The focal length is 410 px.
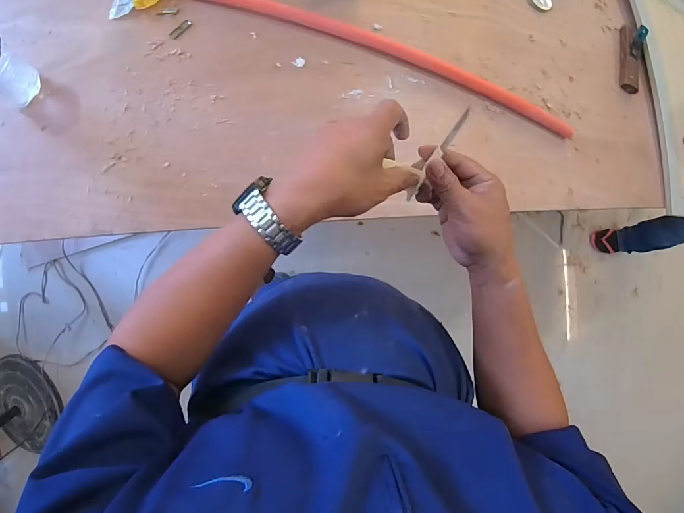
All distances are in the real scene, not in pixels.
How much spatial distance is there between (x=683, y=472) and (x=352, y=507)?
3257mm

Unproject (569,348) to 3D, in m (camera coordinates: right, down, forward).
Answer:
(1.003, 0.419, 1.569)

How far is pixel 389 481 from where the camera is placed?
19.6cm

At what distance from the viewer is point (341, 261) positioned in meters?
1.387

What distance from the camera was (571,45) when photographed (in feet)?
2.251

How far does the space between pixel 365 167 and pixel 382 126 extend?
42 mm

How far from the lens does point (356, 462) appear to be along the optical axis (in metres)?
0.206

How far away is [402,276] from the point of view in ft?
4.748

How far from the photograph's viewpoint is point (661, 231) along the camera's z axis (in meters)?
1.299

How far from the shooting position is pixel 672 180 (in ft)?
2.288

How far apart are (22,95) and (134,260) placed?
87.7 cm

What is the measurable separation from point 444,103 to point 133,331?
577mm

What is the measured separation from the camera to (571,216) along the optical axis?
1.525 meters

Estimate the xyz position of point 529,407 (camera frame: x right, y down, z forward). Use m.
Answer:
(0.184, 0.153, 0.353)

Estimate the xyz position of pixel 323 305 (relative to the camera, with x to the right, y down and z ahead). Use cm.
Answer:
(-1.7, 4.3, 35.6)

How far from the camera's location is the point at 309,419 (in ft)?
0.781
